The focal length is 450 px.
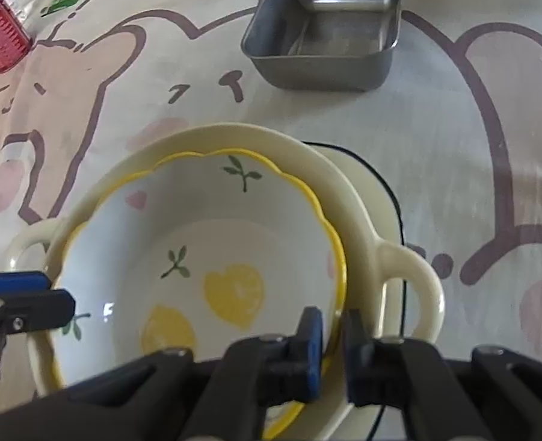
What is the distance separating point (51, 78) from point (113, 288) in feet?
1.121

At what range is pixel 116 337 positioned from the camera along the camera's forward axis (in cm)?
20.3

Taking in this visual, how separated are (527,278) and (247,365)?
0.189m

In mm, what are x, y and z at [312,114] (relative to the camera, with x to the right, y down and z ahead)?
(28, -74, 306)

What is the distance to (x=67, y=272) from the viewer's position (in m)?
0.200

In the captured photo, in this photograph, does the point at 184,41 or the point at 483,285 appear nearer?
the point at 483,285

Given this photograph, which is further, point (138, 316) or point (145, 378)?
point (138, 316)

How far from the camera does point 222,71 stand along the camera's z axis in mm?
355

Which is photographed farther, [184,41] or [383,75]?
[184,41]

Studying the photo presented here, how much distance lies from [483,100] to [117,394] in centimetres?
28.5

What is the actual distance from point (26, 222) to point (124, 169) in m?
0.185

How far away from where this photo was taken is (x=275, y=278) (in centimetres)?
18.7

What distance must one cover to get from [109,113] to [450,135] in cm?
28.3

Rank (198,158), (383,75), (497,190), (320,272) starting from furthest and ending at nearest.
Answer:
(383,75) > (497,190) > (198,158) > (320,272)

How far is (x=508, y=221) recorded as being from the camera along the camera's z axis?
0.229 meters

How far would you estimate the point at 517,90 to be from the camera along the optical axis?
0.881 ft

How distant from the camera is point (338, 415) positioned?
5.41 inches

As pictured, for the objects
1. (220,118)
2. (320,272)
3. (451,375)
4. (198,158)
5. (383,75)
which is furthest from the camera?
(220,118)

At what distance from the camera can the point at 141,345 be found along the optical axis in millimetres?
201

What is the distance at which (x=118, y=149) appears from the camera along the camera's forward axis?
0.346 meters

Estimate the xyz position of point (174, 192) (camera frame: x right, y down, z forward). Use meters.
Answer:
(-0.046, -0.013, 0.211)

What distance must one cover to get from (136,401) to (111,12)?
51.8cm

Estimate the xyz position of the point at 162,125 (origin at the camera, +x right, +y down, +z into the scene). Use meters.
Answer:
(-0.087, -0.074, 0.342)
